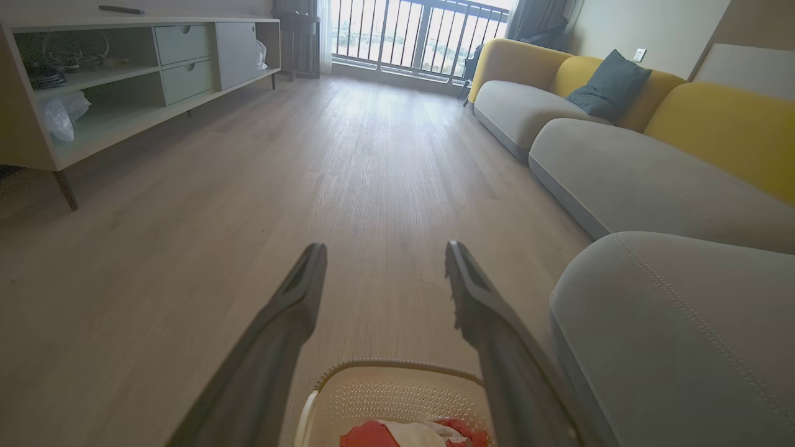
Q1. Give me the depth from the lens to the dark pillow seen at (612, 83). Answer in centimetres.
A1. Around 168.1 centimetres.

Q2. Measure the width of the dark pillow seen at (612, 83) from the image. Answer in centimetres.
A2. Roughly 35.3 centimetres.

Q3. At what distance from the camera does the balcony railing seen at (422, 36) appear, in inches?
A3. That's 129.2 inches.

